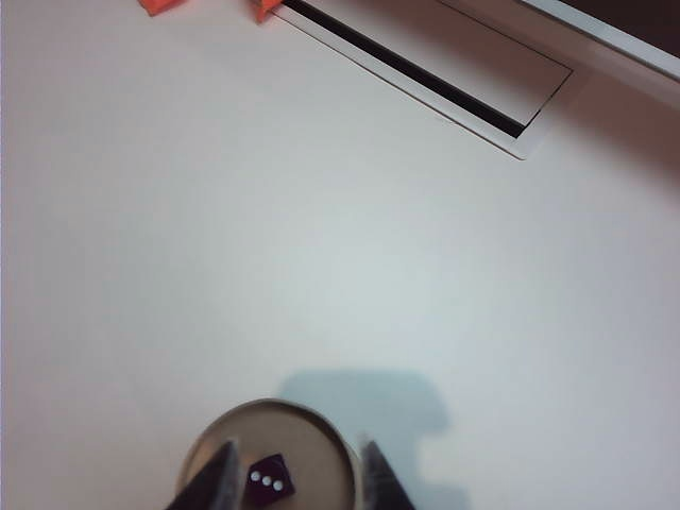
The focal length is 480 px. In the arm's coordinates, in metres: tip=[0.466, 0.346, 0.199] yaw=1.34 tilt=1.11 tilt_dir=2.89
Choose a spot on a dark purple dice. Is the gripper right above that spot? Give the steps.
Dark purple dice: pixel (268, 480)
Where the gripper would land: (305, 482)
Gap right in the picture: about -0.010 m
Gap up in the picture: about -0.001 m
Picture right, in the arm's axes = (cos(yaw), sin(yaw)) = (cos(1.34), sin(1.34)) = (0.229, 0.973)
Picture up, in the arm's axes = (-sin(yaw), cos(yaw)) = (-0.973, 0.229)
Move = gap right * picture right + gap up * picture up = -0.010 * (0.229, 0.973) + (-0.001) * (-0.973, 0.229) = (-0.001, -0.010) m
New position = tip + move = (0.466, 0.346) + (-0.001, -0.010) = (0.465, 0.336) m
Length of the move = sqrt((-0.001)^2 + (-0.010)^2) = 0.010 m
Lined up (within 0.02 m)? 0.010 < 0.02, so yes
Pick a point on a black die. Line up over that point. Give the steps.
Black die: pixel (270, 456)
Where the gripper would land: (305, 482)
Gap right in the picture: about -0.011 m
Gap up in the picture: about 0.006 m
Picture right, in the arm's axes = (cos(yaw), sin(yaw)) = (cos(1.34), sin(1.34)) = (0.229, 0.973)
Picture up, in the arm's axes = (-sin(yaw), cos(yaw)) = (-0.973, 0.229)
Move = gap right * picture right + gap up * picture up = -0.011 * (0.229, 0.973) + 0.006 * (-0.973, 0.229) = (-0.008, -0.009) m
New position = tip + move = (0.466, 0.346) + (-0.008, -0.009) = (0.458, 0.337) m
Length of the move = sqrt((-0.008)^2 + (-0.009)^2) = 0.012 m
Lined up to begin with (within 0.02 m)? 0.012 < 0.02, so yes
